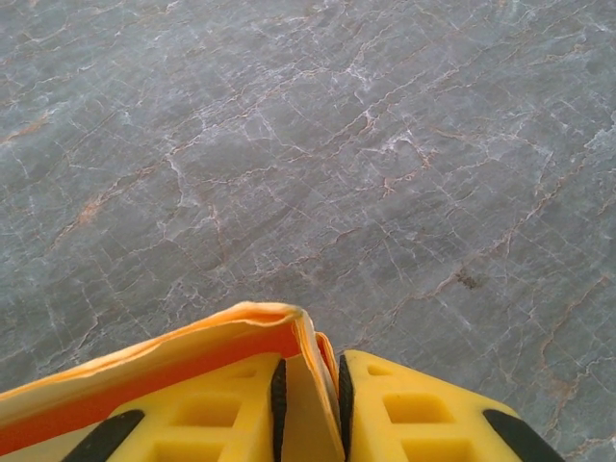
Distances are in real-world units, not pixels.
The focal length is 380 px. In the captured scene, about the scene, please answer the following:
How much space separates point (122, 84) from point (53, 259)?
0.147 metres

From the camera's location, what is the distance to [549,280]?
200mm

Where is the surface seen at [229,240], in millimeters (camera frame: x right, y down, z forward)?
(-49, 7, 226)

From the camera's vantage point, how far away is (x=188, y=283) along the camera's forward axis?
0.216 meters

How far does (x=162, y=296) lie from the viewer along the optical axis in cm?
21.4

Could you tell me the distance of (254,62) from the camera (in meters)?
0.293

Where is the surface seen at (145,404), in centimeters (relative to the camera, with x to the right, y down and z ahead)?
(-2.9, 3.1, 6.5)

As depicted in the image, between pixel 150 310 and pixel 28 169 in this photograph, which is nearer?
pixel 150 310

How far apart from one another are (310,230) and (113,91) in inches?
7.85

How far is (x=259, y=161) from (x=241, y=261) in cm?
7.1

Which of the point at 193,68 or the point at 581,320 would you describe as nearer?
the point at 581,320

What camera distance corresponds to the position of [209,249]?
0.224 m

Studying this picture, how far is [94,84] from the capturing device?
297mm

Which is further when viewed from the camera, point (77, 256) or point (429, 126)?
point (429, 126)

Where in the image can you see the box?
[192, 346]

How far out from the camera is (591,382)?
0.582 feet

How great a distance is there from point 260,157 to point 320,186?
0.155 feet

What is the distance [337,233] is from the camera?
0.223 m
